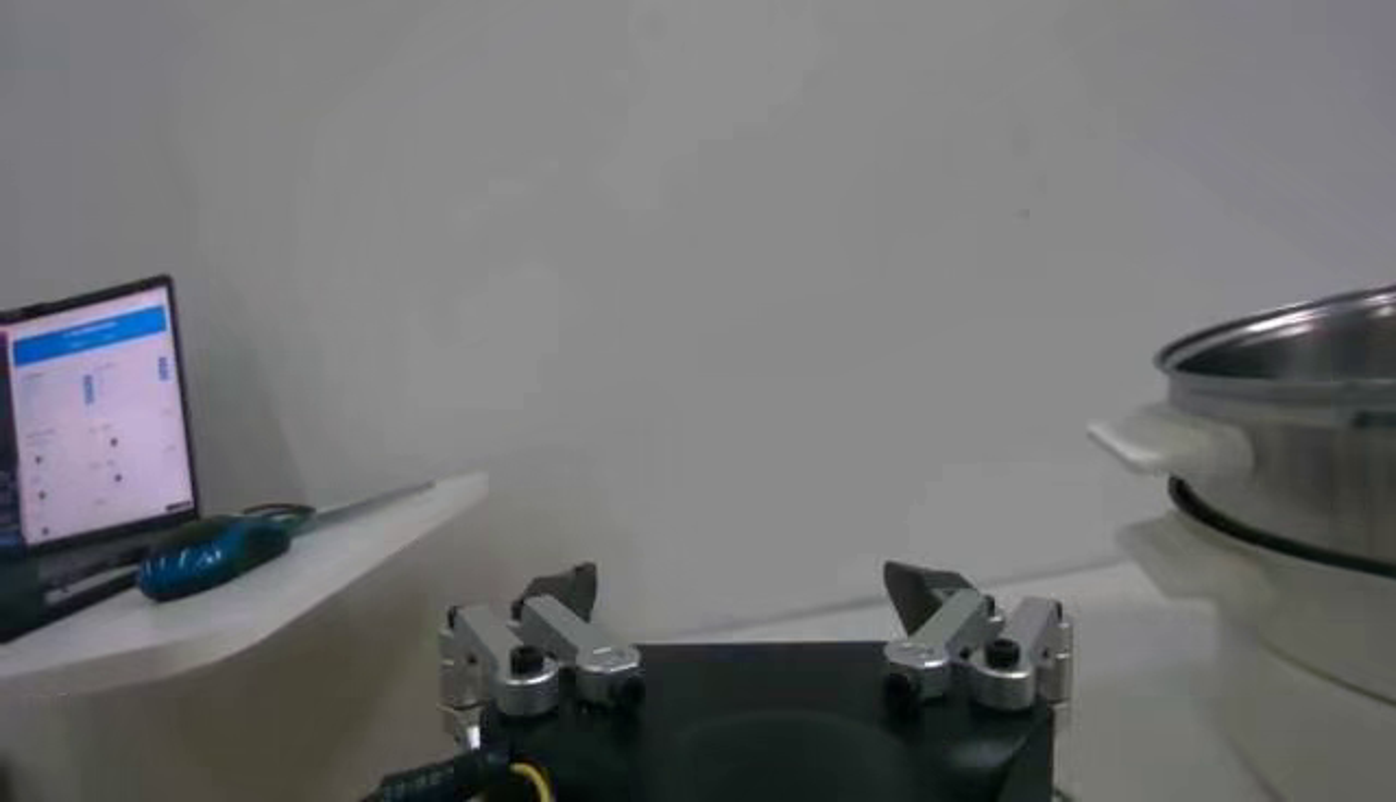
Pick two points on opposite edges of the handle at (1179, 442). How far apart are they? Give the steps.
Physical size ~ 7.5 cm
Edge pixels: (1089, 429), (1252, 453)
Apparent size = sqrt((1252 - 1089)**2 + (453 - 429)**2) = 165 px
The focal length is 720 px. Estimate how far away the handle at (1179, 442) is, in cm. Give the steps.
Distance from the camera = focal length * physical size / apparent size = 720 * 7.5 / 165 = 32.7 cm
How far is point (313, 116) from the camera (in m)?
0.715
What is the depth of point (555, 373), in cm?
70.5
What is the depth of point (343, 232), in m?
0.725
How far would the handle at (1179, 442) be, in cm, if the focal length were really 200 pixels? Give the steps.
Distance from the camera = focal length * physical size / apparent size = 200 * 7.5 / 165 = 9.1 cm
